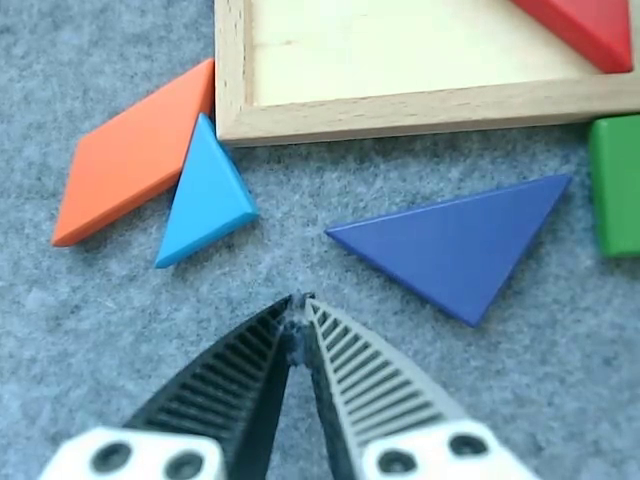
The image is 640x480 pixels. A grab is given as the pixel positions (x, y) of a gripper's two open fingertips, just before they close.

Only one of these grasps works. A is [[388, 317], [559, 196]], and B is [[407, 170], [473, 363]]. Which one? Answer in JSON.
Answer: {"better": "B", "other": "finger_hits_object"}

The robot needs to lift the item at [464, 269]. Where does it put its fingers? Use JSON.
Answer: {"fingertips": [[429, 164], [478, 365]]}

